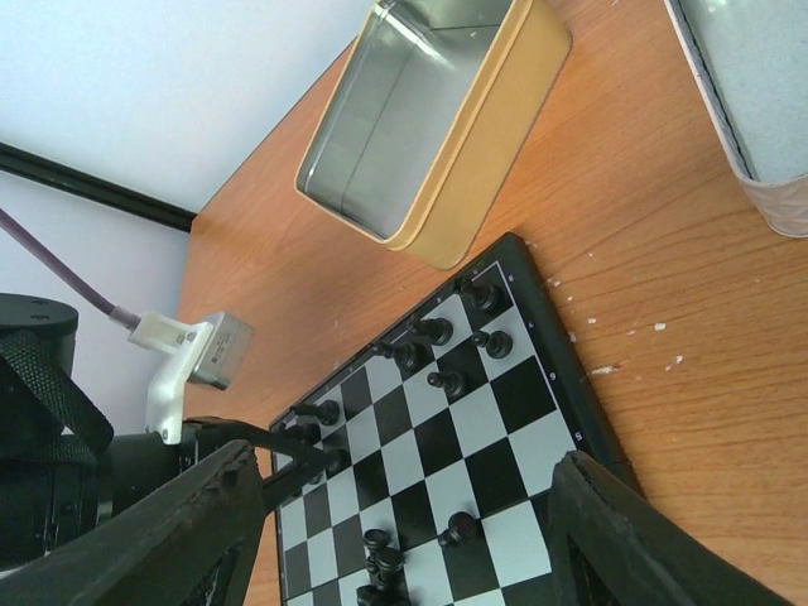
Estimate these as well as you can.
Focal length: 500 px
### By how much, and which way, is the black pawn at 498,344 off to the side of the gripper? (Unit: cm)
4.7 centimeters right

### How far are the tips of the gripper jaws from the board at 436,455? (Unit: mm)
201 millimeters

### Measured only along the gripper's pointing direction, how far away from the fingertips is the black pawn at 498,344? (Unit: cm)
15.6 centimeters

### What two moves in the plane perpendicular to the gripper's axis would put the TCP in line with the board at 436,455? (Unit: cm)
1.6 centimeters right, 14.0 centimeters down

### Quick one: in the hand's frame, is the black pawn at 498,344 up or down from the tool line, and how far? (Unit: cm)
7.1 centimeters down

